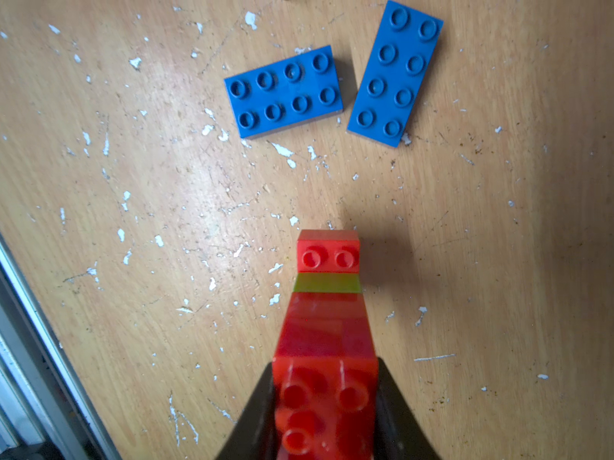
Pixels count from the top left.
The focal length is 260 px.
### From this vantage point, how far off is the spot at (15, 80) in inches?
around 7.0 inches

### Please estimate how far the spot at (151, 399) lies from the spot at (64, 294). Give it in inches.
around 4.5 inches

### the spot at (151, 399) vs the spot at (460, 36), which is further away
the spot at (151, 399)

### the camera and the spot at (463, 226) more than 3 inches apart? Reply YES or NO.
YES

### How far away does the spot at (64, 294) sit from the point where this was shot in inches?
around 8.6 inches

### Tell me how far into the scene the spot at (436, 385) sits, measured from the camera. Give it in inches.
around 8.2 inches

